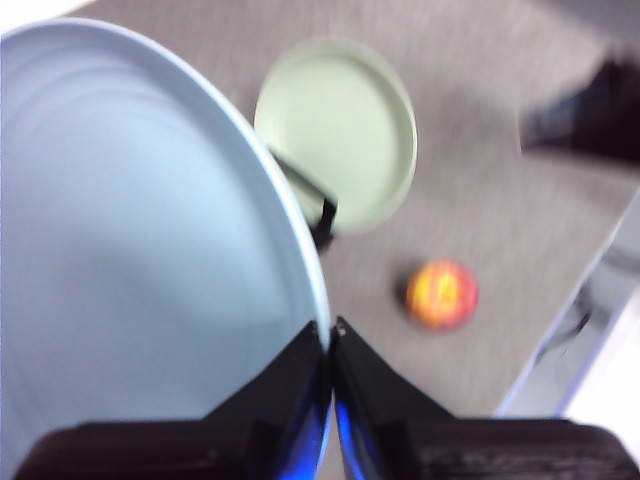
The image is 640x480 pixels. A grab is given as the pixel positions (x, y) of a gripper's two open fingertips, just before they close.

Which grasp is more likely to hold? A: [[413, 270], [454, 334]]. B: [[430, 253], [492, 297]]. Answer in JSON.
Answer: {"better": "A", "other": "slips"}

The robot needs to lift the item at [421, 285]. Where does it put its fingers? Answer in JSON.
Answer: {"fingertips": [[407, 271], [470, 329]]}

